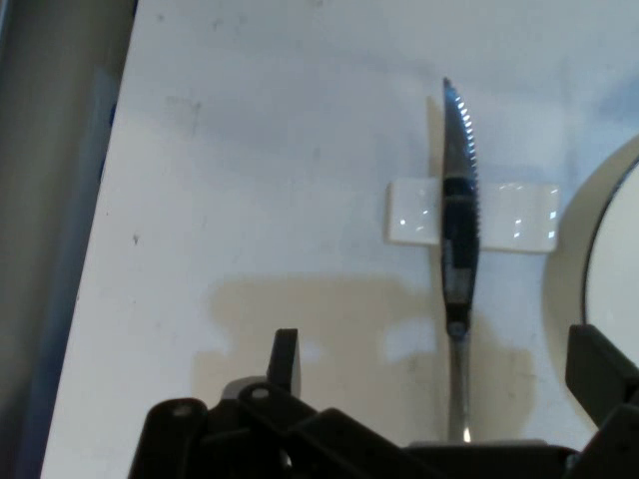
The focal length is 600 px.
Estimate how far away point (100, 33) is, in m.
0.336
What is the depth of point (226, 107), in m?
0.314
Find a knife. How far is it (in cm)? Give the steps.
Pixel: (460, 195)
Edge pixels: (440, 260), (477, 260)
Apparent size = 477 − 440 = 37 px
Real size ≈ 1.6 cm
Depth = focal length × real size / apparent size = 600 × 1.6 / 37 = 25.9 cm
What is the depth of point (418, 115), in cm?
29.6
